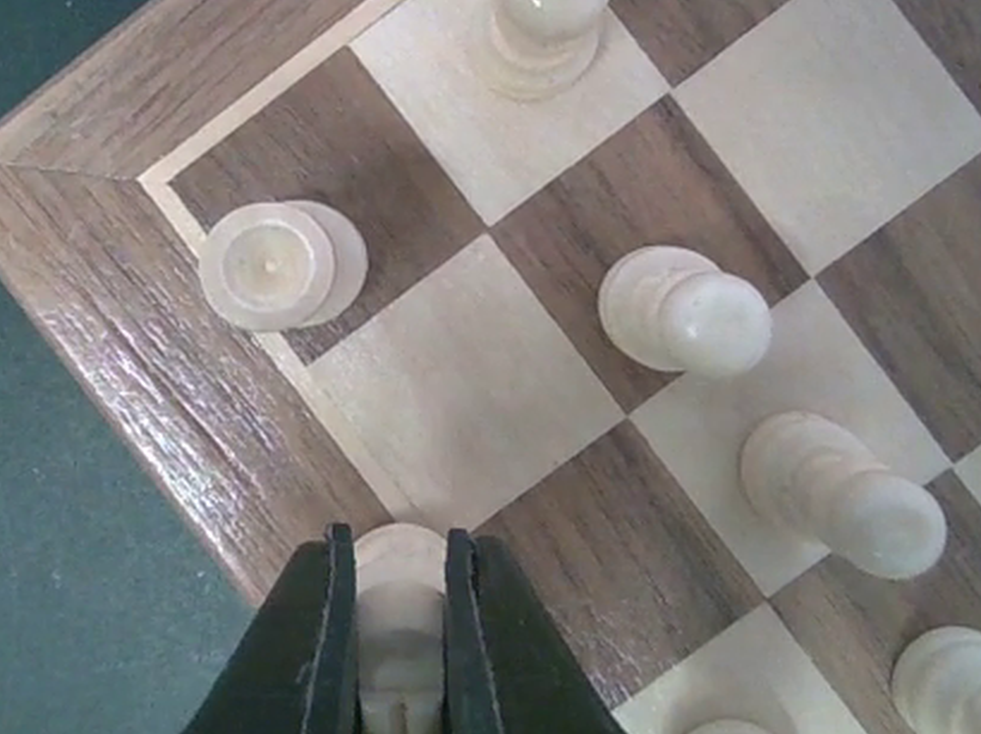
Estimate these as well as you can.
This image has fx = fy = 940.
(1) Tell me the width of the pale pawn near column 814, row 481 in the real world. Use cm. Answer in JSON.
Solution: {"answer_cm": 1.2}
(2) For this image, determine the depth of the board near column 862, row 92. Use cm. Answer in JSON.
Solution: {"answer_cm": 12.0}
